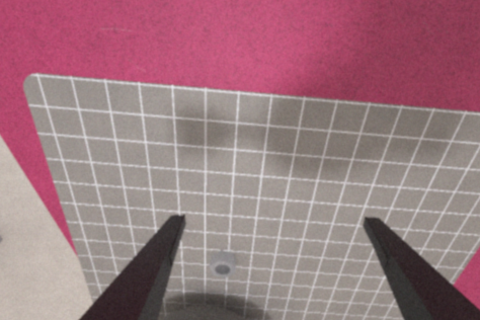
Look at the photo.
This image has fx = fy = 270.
Could you tell me the side and height adjustment to line the gripper up with the nut? Measure in inches. Answer in JSON. Count right and down as positive.

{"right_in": -1.7, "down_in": 5.1}

How far would the fingers have to move in a straight line to touch the surface at (x=186, y=189)? Measure in inches. Answer in JSON.

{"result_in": 4.9}

Would the hand remain short of the nut following a 1.6 inches forward move along its axis? Answer in JSON.

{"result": true}

